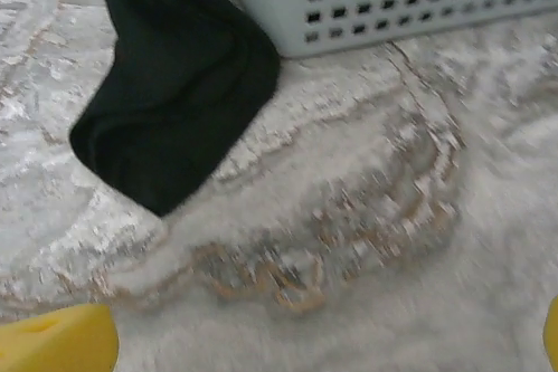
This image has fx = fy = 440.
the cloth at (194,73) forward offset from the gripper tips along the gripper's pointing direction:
10.6 cm.
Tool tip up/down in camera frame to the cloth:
Up.
